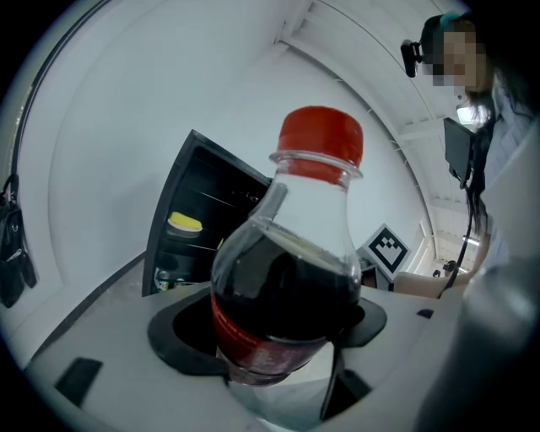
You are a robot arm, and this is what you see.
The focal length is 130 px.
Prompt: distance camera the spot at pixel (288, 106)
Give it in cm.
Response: 98 cm

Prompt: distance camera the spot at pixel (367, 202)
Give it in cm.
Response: 145 cm

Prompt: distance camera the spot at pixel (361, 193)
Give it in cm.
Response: 140 cm

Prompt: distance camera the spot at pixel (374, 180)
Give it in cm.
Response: 142 cm

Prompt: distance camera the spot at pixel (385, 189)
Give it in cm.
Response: 152 cm

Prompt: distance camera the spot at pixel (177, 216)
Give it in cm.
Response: 52 cm

